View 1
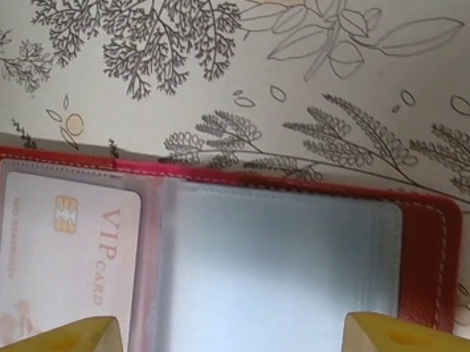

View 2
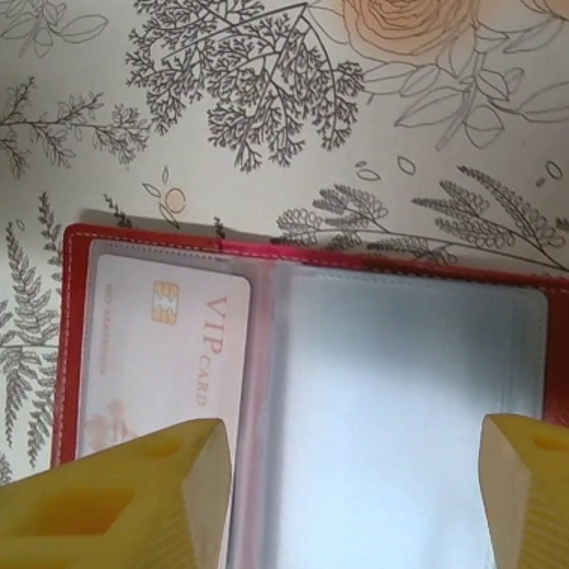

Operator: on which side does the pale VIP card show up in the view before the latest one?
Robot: left
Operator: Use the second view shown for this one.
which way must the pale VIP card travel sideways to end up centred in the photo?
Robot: right
